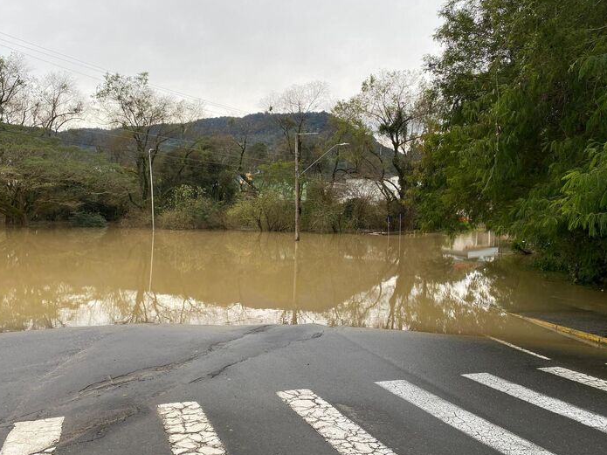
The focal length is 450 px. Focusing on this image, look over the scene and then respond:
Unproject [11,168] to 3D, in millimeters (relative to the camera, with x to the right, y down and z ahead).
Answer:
(-23353, -4682, 35912)

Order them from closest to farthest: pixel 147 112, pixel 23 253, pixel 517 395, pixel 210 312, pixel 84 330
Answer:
pixel 517 395 → pixel 84 330 → pixel 210 312 → pixel 23 253 → pixel 147 112

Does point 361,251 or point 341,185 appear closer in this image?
point 361,251

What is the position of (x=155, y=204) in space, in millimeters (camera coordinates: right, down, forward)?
(-16695, -2564, 50764)

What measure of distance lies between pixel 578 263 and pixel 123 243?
27.7 meters

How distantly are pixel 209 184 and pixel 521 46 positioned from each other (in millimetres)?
46192

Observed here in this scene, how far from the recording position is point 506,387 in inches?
209

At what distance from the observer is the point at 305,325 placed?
8861 mm

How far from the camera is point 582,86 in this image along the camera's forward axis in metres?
9.49

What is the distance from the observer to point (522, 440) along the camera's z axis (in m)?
3.85

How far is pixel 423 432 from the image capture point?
394 centimetres

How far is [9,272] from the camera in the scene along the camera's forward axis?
56.0 feet

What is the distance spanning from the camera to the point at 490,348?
7.40 m

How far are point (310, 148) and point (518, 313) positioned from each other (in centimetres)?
4463

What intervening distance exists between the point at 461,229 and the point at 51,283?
17.0 metres

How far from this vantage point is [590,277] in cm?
1532

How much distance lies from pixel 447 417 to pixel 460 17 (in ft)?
50.9

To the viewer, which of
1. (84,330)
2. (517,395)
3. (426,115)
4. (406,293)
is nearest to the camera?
(517,395)

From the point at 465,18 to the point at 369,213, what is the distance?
30366 millimetres

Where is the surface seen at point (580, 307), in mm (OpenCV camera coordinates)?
(7176, 2084, 11660)

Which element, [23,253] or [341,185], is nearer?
[23,253]

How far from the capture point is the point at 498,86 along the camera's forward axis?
1073cm

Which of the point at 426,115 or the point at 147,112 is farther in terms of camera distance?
the point at 147,112
